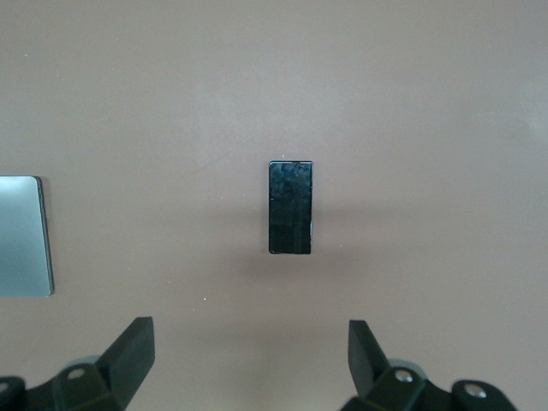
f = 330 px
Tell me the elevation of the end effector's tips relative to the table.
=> 0.403 m
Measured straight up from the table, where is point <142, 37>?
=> 0.000 m
